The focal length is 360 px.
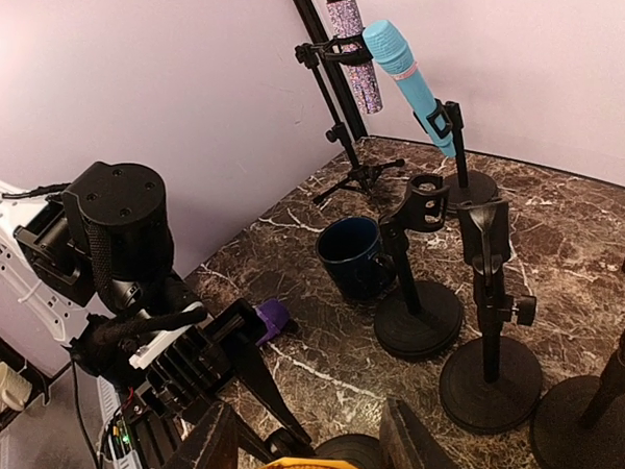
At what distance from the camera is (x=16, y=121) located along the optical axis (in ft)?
1.548

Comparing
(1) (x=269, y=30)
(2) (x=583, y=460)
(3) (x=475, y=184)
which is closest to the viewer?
(2) (x=583, y=460)

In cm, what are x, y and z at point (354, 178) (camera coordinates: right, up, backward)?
(7.7, 10.2, -64.5)

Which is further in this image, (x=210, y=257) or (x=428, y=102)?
(x=210, y=257)

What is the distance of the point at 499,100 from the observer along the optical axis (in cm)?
54.7

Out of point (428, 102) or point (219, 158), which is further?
point (219, 158)

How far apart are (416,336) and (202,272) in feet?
1.548

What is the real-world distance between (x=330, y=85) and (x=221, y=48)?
303 mm

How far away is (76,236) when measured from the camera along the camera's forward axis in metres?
0.211

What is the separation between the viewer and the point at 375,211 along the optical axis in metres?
0.632

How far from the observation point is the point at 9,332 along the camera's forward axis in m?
0.555

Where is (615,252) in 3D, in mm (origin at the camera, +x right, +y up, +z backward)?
(398, -23, -352)

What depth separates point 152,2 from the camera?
55.4cm

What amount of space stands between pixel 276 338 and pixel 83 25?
656mm

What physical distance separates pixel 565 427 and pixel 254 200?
738mm

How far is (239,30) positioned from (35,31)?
0.424 meters

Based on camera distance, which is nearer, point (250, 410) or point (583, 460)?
point (583, 460)

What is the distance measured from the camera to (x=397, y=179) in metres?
0.677

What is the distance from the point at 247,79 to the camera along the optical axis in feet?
2.387

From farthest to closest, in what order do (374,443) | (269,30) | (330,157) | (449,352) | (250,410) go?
1. (330,157)
2. (269,30)
3. (250,410)
4. (449,352)
5. (374,443)

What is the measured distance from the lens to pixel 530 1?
38.0 cm

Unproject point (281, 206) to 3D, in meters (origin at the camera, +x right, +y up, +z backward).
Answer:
(-0.067, 0.061, -0.782)
